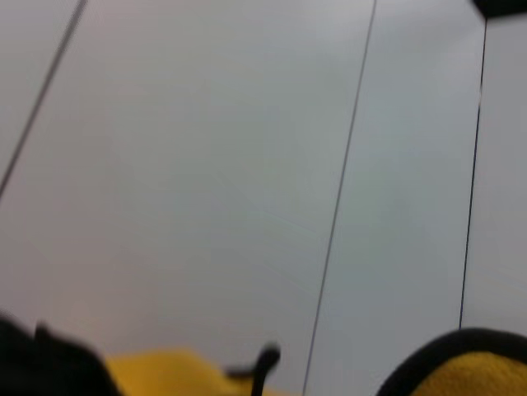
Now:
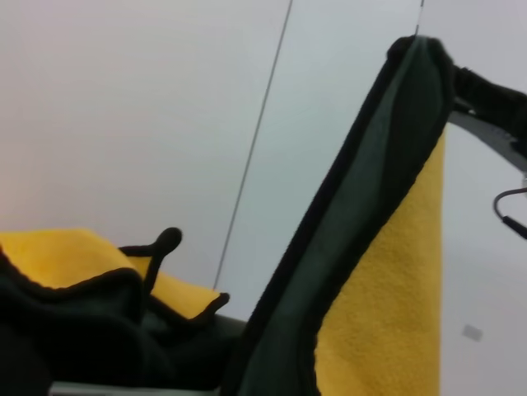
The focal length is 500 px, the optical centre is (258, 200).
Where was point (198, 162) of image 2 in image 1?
[279, 282]
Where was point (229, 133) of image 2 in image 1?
[306, 249]
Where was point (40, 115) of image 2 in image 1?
[136, 257]
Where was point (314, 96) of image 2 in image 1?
[384, 201]
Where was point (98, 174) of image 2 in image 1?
[187, 307]
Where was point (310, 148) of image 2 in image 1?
[386, 253]
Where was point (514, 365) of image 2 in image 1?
out of view
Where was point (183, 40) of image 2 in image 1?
[258, 168]
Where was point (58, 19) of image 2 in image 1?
[150, 167]
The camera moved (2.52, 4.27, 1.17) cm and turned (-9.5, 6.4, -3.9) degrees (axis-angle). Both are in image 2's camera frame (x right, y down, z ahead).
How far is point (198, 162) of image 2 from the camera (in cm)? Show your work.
Same point in image 1: (279, 282)
Lens distortion: small
With the camera's turn undone = (279, 282) rotated by (9.5, -6.4, 3.9) degrees = (220, 198)
Disparity in y = 198 − 162 = 36 px
Pixels from centre = 198 − 200 = -2 px
Depth = (focal length × move down − pixels from centre × move ahead) ÷ disparity = (500 × 4.27 − (-2) × 1.17) ÷ 36 = (2135 − (-2.34)) ÷ 36 = 2137.34 ÷ 36 = 59.4 cm
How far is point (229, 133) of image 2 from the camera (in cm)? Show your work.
Same point in image 1: (306, 249)
Lens distortion: small
With the camera's turn undone = (306, 249) rotated by (9.5, -6.4, 3.9) degrees = (249, 167)
Disparity in y = 167 − 133 = 34 px
Pixels from centre = 167 − 200 = -33 px
Depth = (focal length × move down − pixels from centre × move ahead) ÷ disparity = (500 × 4.27 − (-33) × 1.17) ÷ 34 = (2135 − (-38.61)) ÷ 34 = 2173.61 ÷ 34 = 63.9 cm
